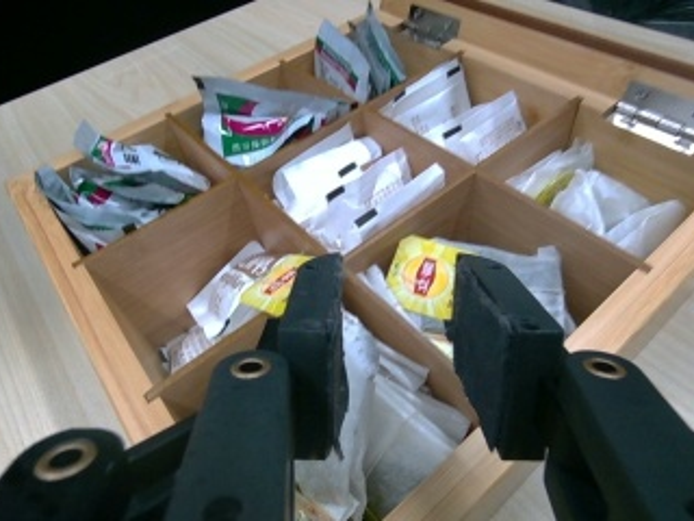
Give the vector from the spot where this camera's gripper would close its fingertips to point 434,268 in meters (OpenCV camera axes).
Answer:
(0.020, -0.004, 0.057)

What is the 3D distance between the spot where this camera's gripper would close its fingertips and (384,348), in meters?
0.043

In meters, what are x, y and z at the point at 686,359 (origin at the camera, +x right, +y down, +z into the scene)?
(0.149, 0.043, 0.202)

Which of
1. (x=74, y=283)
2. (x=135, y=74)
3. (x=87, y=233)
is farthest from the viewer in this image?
(x=135, y=74)

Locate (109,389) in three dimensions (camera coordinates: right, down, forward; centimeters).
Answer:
(-7.1, 3.8, 14.1)

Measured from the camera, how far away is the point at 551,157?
209 mm

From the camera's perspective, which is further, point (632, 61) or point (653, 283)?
point (632, 61)

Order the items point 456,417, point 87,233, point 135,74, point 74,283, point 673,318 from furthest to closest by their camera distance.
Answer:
1. point 135,74
2. point 673,318
3. point 87,233
4. point 74,283
5. point 456,417

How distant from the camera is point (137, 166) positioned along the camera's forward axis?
0.212 meters

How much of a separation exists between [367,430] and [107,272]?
11.8 cm

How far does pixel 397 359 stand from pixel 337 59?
17.2 centimetres

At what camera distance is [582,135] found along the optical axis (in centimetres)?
21.3

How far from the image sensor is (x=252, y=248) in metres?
0.221

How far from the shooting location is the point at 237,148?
0.235 m

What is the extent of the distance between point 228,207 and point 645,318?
0.522ft

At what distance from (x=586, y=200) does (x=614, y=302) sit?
0.044m

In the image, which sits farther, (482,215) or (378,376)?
(482,215)

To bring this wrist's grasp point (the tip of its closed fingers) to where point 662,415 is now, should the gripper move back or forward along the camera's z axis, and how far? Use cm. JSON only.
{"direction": "back", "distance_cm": 5.5}

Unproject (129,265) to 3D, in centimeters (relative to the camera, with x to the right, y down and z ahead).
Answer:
(-8.7, 0.2, 18.9)

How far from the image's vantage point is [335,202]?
19.5 centimetres

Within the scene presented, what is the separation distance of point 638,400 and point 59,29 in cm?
67.9

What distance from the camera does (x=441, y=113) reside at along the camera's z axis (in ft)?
0.795

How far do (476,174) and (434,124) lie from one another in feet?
0.230

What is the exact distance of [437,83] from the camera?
0.237 metres

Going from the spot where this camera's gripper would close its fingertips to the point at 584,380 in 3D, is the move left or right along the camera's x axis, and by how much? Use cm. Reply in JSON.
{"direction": "right", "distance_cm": 2.1}

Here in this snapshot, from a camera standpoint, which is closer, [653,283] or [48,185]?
[653,283]

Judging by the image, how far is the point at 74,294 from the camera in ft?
0.551
